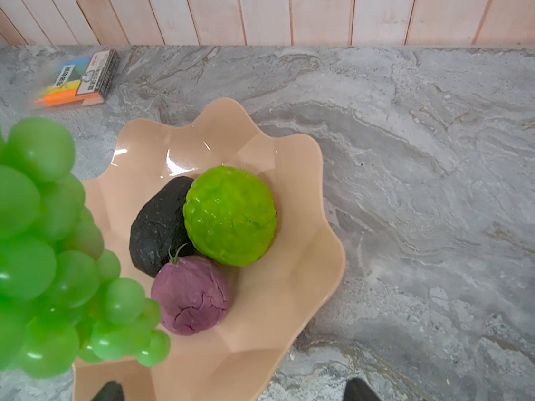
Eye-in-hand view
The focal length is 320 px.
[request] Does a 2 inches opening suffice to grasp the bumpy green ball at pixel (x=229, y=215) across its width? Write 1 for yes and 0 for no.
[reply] 0
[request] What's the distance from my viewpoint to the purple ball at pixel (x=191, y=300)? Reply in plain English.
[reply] The camera is 9.0 inches from the purple ball at pixel (x=191, y=300).
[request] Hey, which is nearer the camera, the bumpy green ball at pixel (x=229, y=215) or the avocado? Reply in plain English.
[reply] Pretty sure it's the bumpy green ball.
